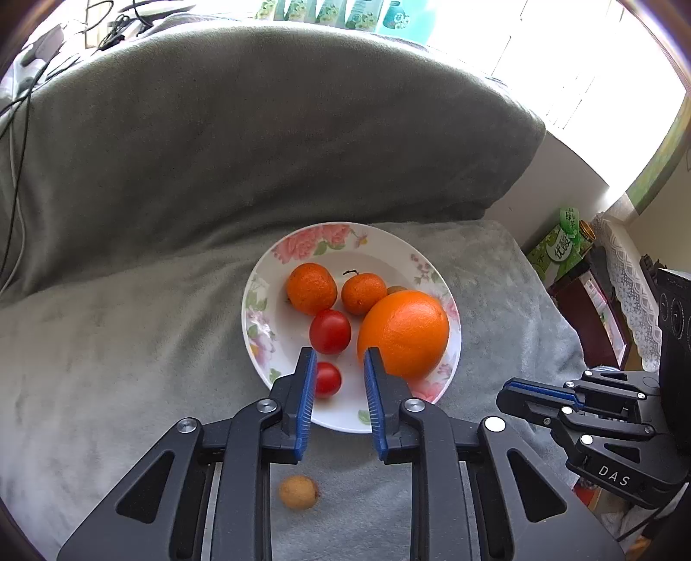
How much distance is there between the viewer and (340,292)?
0.709 ft

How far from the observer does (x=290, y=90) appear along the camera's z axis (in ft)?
0.51

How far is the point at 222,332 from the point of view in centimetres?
19.3

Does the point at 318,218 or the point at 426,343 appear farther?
the point at 318,218

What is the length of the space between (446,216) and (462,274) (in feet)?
0.34

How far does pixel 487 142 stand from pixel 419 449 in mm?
322

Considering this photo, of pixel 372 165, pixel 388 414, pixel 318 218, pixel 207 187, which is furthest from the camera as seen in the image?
pixel 318 218

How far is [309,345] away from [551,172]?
0.53 m

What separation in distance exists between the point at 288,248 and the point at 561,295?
29.78 inches

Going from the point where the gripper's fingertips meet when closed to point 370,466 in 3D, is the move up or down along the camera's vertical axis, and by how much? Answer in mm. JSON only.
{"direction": "down", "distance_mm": 99}

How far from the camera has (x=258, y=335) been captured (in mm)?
175

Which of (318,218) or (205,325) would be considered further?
(318,218)

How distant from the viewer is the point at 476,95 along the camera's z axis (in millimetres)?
188

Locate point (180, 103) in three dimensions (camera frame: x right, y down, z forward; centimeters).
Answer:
(-11.2, -12.9, 12.8)

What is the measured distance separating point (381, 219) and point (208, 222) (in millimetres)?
194

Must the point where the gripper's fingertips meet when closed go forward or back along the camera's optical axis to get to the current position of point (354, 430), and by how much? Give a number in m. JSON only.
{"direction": "forward", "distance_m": 0.022}

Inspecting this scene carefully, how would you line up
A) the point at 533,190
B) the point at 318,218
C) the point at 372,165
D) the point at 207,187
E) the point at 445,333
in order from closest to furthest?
the point at 445,333 → the point at 207,187 → the point at 372,165 → the point at 318,218 → the point at 533,190

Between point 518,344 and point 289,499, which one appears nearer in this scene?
point 289,499

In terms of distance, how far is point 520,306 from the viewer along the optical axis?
286mm

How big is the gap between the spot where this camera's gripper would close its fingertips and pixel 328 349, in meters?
0.06

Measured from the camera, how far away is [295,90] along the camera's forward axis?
155 millimetres

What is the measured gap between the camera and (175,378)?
0.538 ft

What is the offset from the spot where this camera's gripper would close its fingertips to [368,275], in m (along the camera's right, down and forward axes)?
(0.022, -0.044, 0.079)

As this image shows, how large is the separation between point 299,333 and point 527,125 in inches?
14.30

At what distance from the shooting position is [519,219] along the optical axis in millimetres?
477

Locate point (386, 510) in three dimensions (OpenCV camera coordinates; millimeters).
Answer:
(34, 166, 143)

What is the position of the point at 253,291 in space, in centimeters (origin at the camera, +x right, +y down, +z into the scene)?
(-6.4, 0.3, 18.8)
